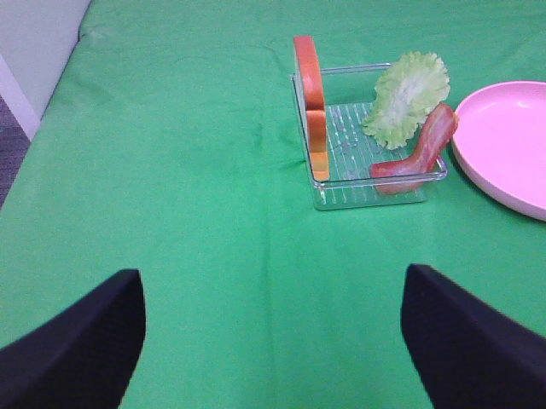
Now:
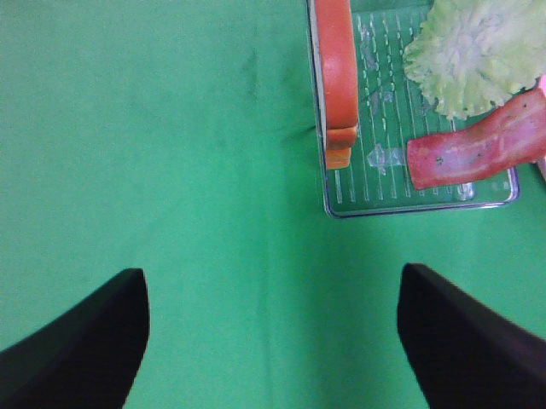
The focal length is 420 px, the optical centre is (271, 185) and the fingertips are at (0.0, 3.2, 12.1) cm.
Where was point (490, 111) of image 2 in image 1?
[418, 129]
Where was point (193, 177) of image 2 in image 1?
[214, 191]
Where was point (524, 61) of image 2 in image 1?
[431, 98]
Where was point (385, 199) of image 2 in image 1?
[358, 202]
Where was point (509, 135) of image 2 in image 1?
[432, 137]
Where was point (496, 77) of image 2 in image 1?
[418, 111]
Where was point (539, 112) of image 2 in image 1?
[443, 112]
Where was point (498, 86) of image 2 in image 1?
[419, 115]
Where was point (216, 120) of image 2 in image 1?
[232, 160]
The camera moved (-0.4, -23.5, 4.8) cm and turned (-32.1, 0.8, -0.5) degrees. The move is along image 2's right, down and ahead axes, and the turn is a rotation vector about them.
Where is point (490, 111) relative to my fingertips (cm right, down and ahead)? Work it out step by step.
Match in image 1: (418, 129)
Lens distortion: small
Corrected for the turn = (418, 129) rotated by (32.1, -0.8, 0.5) degrees = (454, -160)
Disparity in y = -160 − 111 = -271 px
Pixels from centre = -160 − 185 = -345 px
Depth = (focal length × move down − pixels from centre × move ahead) / disparity = (420 × (-23.5) − (-345) × 4.8) / (-271) = (-9870 − (-1656)) / (-271) = -8214 / (-271) = 30.3 cm
Right of the camera ≈ 15.6 cm
Down from the camera ≈ -5.3 cm
Offset = (right, down, depth) − fingertips = (15.6, -5.3, 30.3) − (0.0, 3.2, 12.1) = (15.6, -8.5, 18.2) cm
If I closed now, would that point be between the fingertips? no
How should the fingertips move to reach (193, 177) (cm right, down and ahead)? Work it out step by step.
Match in image 1: (214, 191)
Lens distortion: small
Corrected for the turn = (214, 191) rotated by (32.1, -0.8, 0.5) degrees = (199, -71)
Disparity in y = -71 − 177 = -248 px
Pixels from centre = -71 − 185 = -256 px
Depth = (focal length × move down − pixels from centre × move ahead) / disparity = (420 × (-23.5) − (-256) × 4.8) / (-248) = (-9870 − (-1228.8)) / (-248) = -8641.2 / (-248) = 34.8 cm
Right of the camera = (x − centre x) × depth / focal length = (193 − 271) × 34.8 / 420 = -6.5 cm
Down from the camera = (y − centre y) × depth / focal length = (177 − 185) × 34.8 / 420 = -0.7 cm
Offset = (right, down, depth) − fingertips = (-6.5, -0.7, 34.8) − (0.0, 3.2, 12.1) = (-6.5, -3.9, 22.7) cm
If I closed now, would that point be between the fingertips? no
